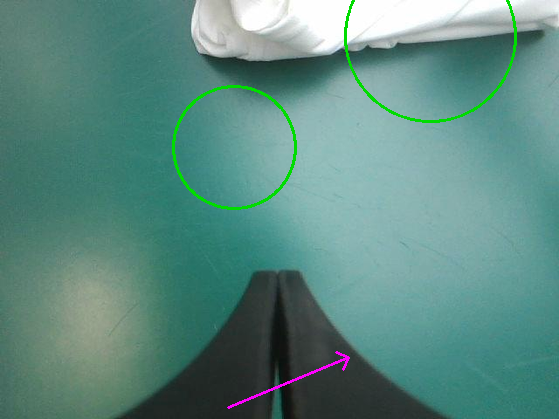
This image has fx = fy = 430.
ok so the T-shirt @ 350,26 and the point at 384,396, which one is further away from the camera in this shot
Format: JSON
{"result": "T-shirt @ 350,26"}
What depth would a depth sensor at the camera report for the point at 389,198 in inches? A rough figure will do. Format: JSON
{"result_in": 13}
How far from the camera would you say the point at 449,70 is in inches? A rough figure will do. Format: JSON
{"result_in": 13}
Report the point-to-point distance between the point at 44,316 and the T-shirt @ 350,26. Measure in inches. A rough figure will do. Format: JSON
{"result_in": 12}
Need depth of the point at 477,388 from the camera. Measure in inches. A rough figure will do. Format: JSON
{"result_in": 12}
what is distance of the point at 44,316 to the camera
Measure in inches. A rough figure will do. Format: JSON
{"result_in": 12}
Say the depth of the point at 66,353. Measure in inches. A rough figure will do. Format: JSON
{"result_in": 12}
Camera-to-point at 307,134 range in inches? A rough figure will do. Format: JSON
{"result_in": 13}
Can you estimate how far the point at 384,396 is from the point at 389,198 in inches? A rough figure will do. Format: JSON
{"result_in": 11}
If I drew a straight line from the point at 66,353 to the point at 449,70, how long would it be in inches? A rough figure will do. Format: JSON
{"result_in": 14}
